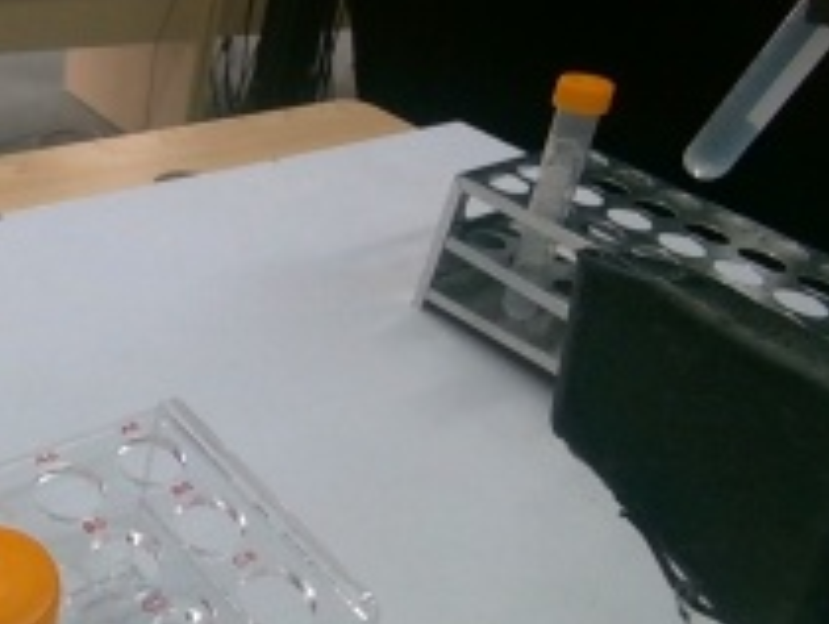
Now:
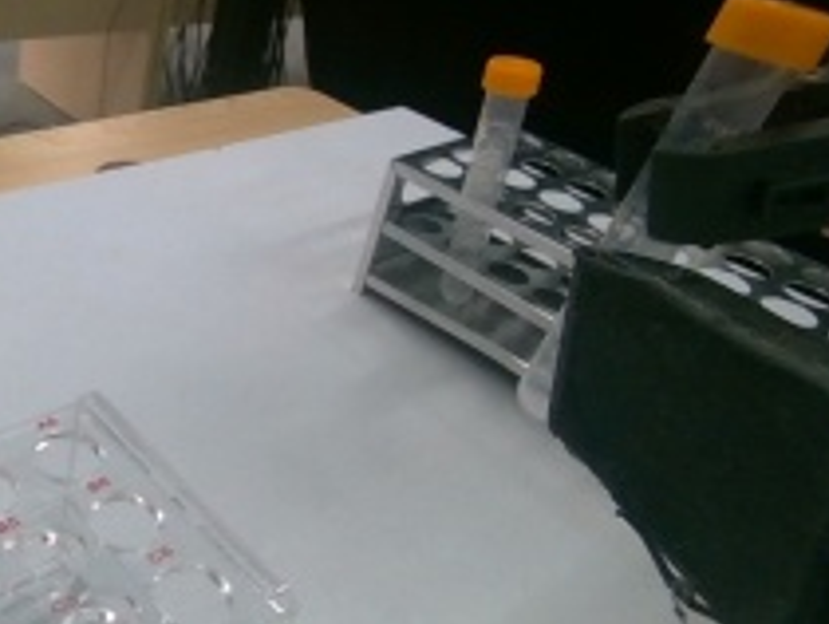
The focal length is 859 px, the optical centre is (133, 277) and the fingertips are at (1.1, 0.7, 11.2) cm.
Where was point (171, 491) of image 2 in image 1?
[253, 497]
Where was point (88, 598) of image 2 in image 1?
[174, 598]
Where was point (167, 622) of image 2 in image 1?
out of view
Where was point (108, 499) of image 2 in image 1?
[190, 503]
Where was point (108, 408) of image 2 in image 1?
[188, 414]
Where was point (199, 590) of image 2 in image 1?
[284, 594]
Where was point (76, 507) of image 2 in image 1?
[151, 509]
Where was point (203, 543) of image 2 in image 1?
[286, 548]
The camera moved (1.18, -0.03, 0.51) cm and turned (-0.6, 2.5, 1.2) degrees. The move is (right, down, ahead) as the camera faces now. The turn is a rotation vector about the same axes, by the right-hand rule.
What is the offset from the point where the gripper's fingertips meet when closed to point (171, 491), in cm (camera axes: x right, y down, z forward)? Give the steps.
Match in image 1: (253, 497)
Lens distortion: small
Without the rotation = (253, 497) rotated by (0.6, -2.5, -1.2) degrees = (219, 484)
Disparity in x = 219 − 171 = 48 px
Pixels from centre = 219 − 133 = 86 px
Depth = (focal length × move right − pixels from centre × move ahead) ÷ disparity = (859 × 1.18 − 86 × 0.51) ÷ 48 = (1013.62 − 43.86) ÷ 48 = 969.76 ÷ 48 = 20.2 cm
Right of the camera = (x − centre x) × depth ÷ focal length = (171 − 133) × 20.2 ÷ 859 = 0.9 cm
Down from the camera = (y − centre y) × depth ÷ focal length = (491 − 277) × 20.2 ÷ 859 = 5.0 cm
From the fingertips = (right, down, depth) − fingertips = (0.9, 5.0, 20.2) − (1.1, 0.7, 11.2) = (-0.2, 4.3, 9.0) cm
Would closing now pinch that exact spot? no
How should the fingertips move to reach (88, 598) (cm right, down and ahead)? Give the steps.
Match in image 1: (174, 598)
Lens distortion: small
Without the rotation = (174, 598) rotated by (0.6, -2.5, -1.2) degrees = (143, 587)
Disparity in x = 143 − 88 = 55 px
Pixels from centre = 143 − 133 = 10 px
Depth = (focal length × move right − pixels from centre × move ahead) ÷ disparity = (859 × 1.18 − 10 × 0.51) ÷ 55 = (1013.62 − 5.1) ÷ 55 = 1008.52 ÷ 55 = 18.3 cm
Right of the camera = (x − centre x) × depth ÷ focal length = (88 − 133) × 18.3 ÷ 859 = -1.0 cm
Down from the camera = (y − centre y) × depth ÷ focal length = (598 − 277) × 18.3 ÷ 859 = 6.8 cm
From the fingertips = (right, down, depth) − fingertips = (-1.0, 6.8, 18.3) − (1.1, 0.7, 11.2) = (-2.1, 6.1, 7.1) cm
Would closing now pinch that exact spot? no
